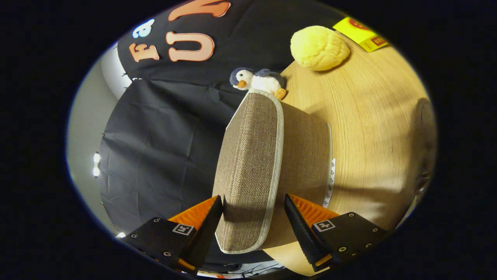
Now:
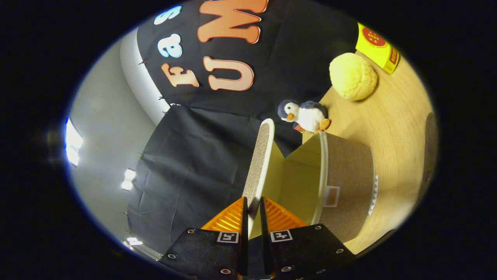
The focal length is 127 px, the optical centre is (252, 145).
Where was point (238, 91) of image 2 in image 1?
[198, 61]
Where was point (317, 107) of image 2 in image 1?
[274, 76]
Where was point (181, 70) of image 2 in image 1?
[144, 46]
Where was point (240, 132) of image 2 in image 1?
[198, 102]
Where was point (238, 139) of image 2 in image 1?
[195, 109]
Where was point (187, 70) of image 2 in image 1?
[150, 45]
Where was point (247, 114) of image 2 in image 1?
[206, 84]
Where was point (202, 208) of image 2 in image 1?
[161, 186]
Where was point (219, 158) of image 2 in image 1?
[174, 131]
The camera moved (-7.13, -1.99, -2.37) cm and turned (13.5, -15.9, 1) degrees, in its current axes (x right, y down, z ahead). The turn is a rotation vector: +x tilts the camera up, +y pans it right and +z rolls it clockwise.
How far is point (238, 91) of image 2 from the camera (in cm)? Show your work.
Same point in image 1: (198, 61)
Lens distortion: too large to triangulate
Depth ≈ 79.0 cm
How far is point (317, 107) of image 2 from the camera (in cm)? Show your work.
Same point in image 1: (274, 76)
Lens distortion: too large to triangulate
Depth ≈ 44.8 cm
